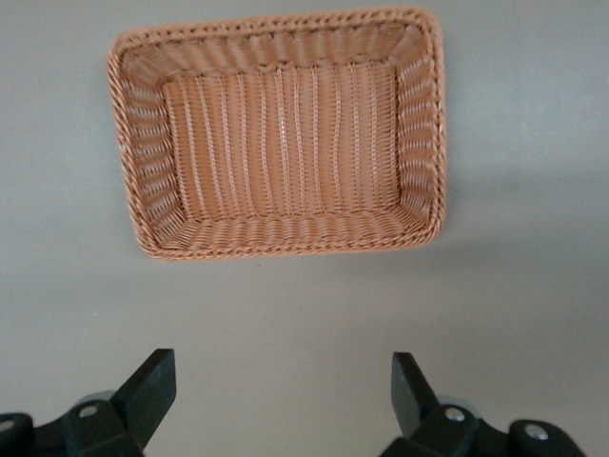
[request] Do you have the tape in sight?
[reply] No.
[request] Checking: how far is the point at (494, 89) from the point at (473, 425), in millimeters? Reply in plain English.
[reply] A string stretched from the point at (494, 89) to the point at (473, 425) would measure 435 mm.
